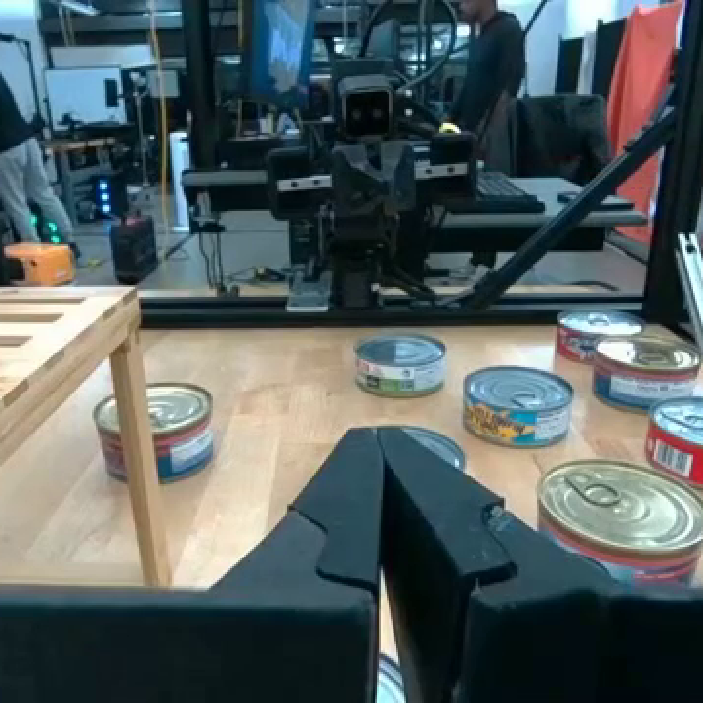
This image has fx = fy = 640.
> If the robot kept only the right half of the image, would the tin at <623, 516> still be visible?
yes
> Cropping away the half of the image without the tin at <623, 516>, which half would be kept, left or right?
right
